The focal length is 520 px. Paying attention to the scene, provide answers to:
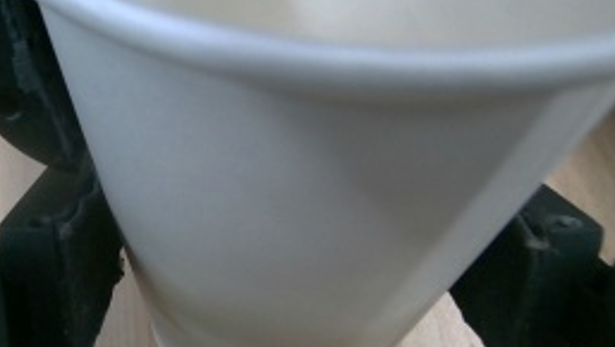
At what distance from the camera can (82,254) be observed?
70 millimetres

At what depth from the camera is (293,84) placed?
0.118ft

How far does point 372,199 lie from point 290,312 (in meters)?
0.03

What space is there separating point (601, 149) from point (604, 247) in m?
0.03

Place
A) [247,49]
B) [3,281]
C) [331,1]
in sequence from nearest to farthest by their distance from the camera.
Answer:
[247,49], [3,281], [331,1]

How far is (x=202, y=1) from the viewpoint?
0.08 metres

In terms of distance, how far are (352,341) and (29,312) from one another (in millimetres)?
44

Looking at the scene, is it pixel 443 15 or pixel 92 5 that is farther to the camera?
pixel 443 15

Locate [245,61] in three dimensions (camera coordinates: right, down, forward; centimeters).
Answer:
(-0.4, -0.8, 3.5)

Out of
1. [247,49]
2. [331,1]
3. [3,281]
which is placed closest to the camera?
[247,49]

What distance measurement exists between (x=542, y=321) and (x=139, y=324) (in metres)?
0.12

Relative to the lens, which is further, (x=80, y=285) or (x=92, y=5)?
(x=80, y=285)

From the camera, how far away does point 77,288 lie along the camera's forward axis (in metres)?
0.07

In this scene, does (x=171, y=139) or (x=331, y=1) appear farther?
(x=331, y=1)

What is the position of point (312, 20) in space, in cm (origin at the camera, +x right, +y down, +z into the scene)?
(0.1, -2.6, 8.7)

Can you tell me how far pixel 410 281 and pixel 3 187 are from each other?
0.536ft

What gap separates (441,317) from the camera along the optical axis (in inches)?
6.23

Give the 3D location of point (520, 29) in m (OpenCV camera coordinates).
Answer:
(0.026, -0.018, 0.067)

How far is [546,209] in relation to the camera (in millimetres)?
80

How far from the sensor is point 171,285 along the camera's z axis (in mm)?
70

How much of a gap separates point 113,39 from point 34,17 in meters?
0.04

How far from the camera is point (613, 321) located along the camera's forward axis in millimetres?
69

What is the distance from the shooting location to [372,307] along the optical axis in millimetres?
68
